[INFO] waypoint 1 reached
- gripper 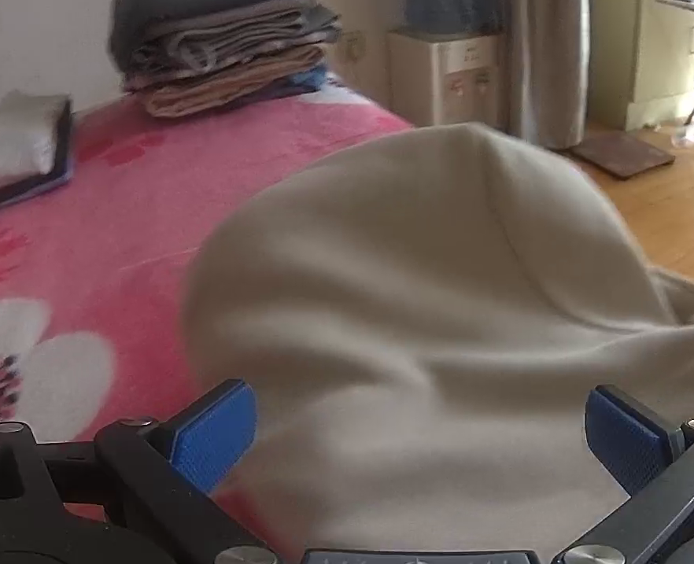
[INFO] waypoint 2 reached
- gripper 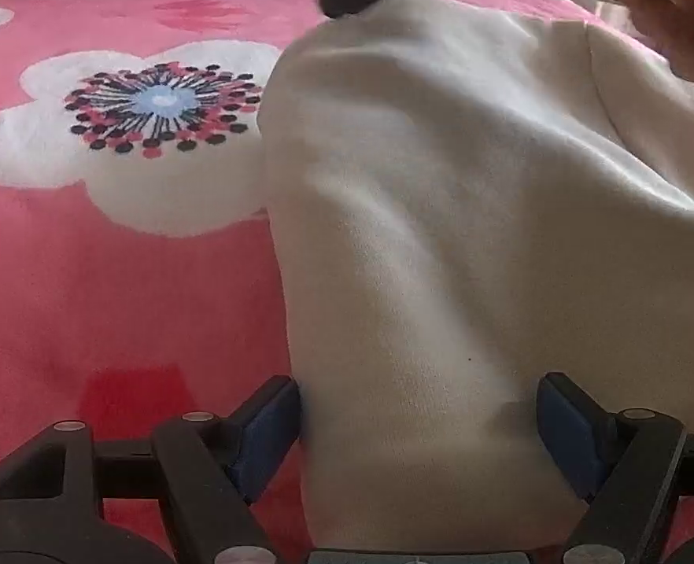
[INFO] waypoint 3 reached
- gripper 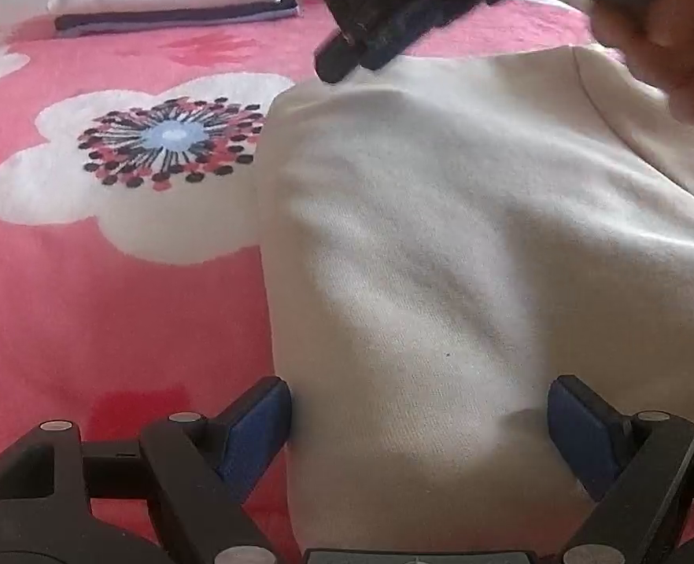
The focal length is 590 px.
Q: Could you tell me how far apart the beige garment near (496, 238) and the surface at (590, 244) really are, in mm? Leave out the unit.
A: 30
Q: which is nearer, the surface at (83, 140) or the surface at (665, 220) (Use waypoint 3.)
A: surface at (665, 220)
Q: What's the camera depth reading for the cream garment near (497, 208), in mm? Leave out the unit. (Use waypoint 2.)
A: 170
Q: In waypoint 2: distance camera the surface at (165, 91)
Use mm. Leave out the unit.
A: 349
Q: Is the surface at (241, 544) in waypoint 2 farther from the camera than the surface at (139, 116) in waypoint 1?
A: no
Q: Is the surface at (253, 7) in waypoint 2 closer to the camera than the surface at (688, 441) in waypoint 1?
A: no
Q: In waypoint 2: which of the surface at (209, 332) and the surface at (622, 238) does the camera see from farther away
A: surface at (209, 332)
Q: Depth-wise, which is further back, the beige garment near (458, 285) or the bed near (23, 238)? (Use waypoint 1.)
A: bed
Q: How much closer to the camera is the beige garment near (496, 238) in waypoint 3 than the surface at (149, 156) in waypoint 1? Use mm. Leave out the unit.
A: 412
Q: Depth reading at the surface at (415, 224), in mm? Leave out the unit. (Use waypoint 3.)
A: 186
